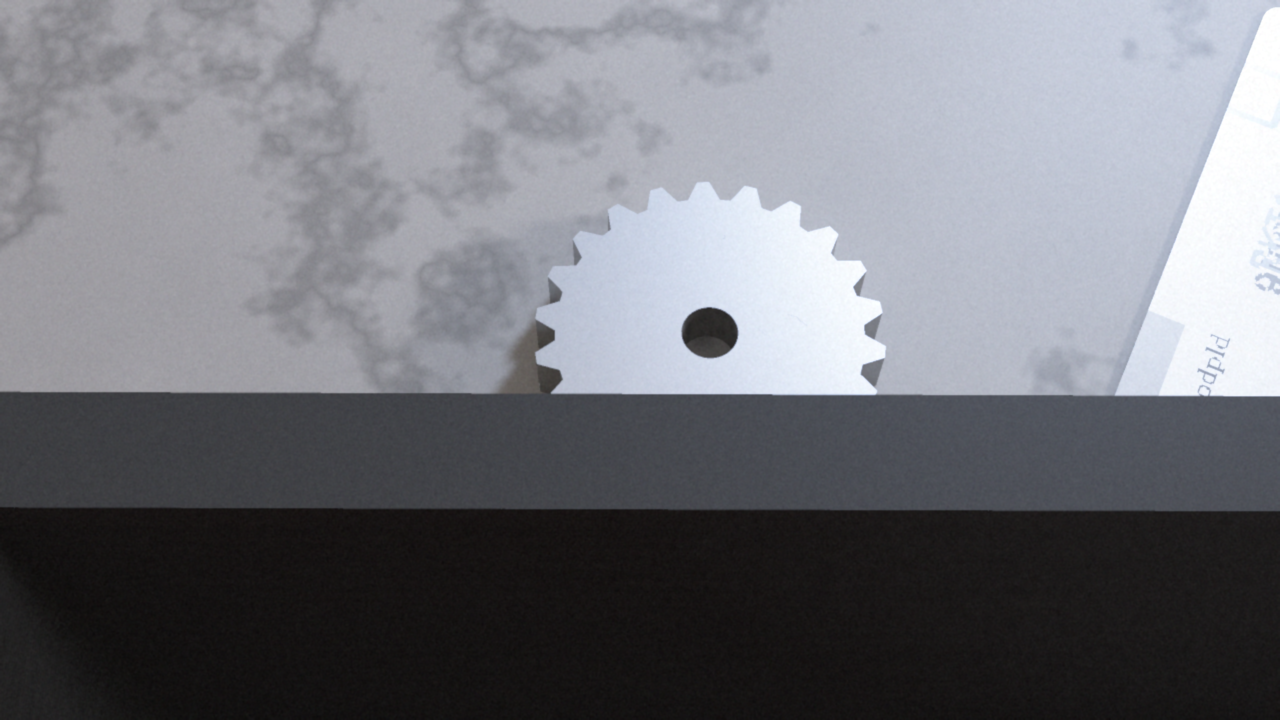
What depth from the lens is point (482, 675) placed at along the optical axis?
0.534 feet

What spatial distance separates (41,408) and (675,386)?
0.432ft

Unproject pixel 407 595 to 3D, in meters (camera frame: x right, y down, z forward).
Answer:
(-0.019, 0.019, 0.140)

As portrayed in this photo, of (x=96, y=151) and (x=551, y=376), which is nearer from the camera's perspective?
(x=551, y=376)

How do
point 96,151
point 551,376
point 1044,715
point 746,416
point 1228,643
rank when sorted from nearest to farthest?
point 746,416 → point 1228,643 → point 1044,715 → point 551,376 → point 96,151

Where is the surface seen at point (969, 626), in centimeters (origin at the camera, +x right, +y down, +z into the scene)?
(2.9, 2.3, 14.8)

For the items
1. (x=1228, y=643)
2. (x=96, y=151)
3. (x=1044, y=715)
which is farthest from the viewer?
(x=96, y=151)

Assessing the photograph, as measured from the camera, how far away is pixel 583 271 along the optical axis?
0.838 ft

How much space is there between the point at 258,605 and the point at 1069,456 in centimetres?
6.7

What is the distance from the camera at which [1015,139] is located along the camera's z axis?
27.8cm

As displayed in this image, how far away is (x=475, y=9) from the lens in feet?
0.945

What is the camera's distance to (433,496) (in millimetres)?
122

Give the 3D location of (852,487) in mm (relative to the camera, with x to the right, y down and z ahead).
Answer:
(15, 9, 123)

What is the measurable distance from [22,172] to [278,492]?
0.173 m

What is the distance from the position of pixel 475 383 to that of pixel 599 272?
25 mm

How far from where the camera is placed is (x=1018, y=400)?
0.413 ft

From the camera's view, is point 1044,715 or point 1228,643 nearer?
point 1228,643

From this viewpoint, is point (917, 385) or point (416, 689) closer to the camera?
point (416, 689)

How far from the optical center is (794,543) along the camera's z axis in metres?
0.129

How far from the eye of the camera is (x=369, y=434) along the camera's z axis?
12.4 centimetres

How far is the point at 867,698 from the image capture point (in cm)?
17.0

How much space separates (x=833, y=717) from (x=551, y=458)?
0.220 ft

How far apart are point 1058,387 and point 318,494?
0.529 feet
